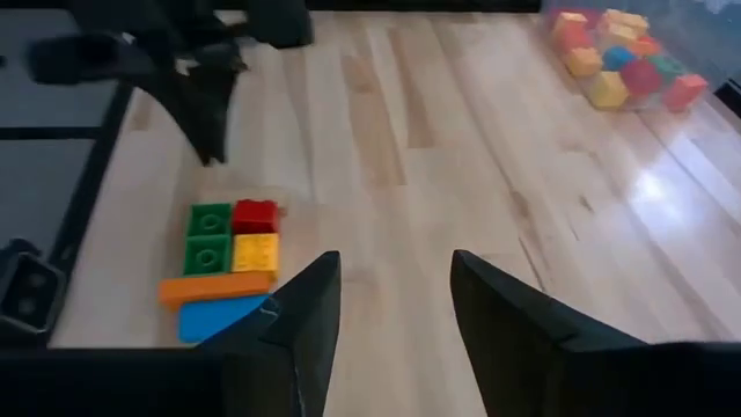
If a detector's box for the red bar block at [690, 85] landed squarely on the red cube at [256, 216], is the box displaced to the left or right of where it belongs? Left.
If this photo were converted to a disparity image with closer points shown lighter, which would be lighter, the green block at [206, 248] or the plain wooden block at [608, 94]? The green block.
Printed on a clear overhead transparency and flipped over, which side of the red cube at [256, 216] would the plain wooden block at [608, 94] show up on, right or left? Left.
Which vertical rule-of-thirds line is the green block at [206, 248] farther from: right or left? Right.
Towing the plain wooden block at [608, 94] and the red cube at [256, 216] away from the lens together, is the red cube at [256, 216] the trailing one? Yes.
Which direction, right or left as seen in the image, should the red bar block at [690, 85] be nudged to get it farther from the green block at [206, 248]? Right.
